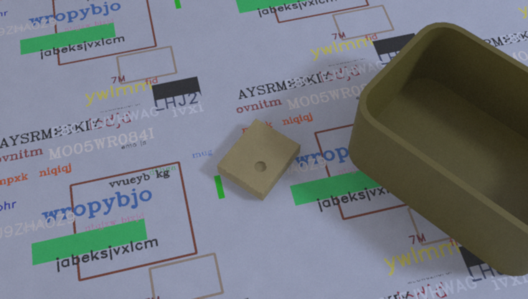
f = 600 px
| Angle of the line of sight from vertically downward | 29 deg |
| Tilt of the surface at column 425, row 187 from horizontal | 90 deg |
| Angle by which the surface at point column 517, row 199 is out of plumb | 90 deg |
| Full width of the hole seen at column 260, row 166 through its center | 1.2 cm |
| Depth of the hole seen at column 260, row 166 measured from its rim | 0.3 cm |
